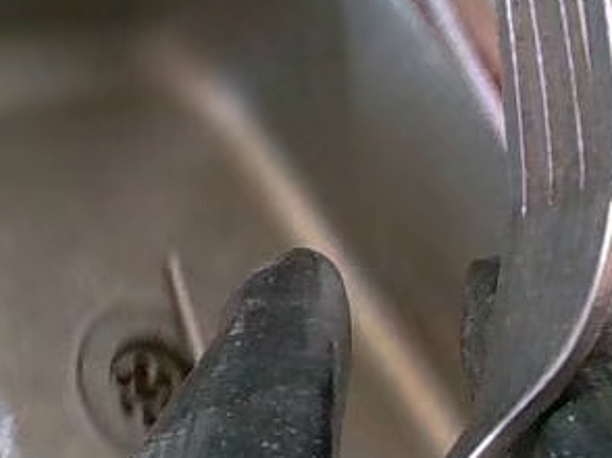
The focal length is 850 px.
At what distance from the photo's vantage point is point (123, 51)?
1.495 feet

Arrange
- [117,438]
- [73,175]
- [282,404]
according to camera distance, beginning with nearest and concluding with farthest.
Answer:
1. [282,404]
2. [117,438]
3. [73,175]

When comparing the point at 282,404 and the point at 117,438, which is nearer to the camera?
the point at 282,404

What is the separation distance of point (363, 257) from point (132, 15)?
0.597 feet

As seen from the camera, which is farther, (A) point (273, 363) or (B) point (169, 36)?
(B) point (169, 36)

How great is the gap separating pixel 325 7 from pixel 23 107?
164mm

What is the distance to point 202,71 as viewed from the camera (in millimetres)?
478

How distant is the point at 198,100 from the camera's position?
1.584ft

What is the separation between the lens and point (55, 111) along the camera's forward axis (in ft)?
1.421

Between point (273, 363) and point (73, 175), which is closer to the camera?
point (273, 363)

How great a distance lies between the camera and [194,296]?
43.0 cm

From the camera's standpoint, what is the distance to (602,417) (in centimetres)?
6.2

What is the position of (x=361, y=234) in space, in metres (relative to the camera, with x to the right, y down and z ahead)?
(0.031, 0.003, 0.473)

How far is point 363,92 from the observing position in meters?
0.451

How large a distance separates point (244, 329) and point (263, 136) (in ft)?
1.362

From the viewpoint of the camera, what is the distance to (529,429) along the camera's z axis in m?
0.066

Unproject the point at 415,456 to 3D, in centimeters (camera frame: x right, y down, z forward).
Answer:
(6.0, 12.5, 45.7)

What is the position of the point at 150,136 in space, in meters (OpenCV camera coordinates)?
(-0.086, -0.052, 0.468)

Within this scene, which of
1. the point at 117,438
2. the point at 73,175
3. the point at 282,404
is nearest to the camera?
the point at 282,404

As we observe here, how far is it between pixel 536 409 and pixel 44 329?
338 mm

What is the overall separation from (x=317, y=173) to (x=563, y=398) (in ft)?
1.371

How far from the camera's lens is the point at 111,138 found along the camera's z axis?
1.482 ft

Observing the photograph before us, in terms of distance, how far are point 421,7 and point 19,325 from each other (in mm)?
250
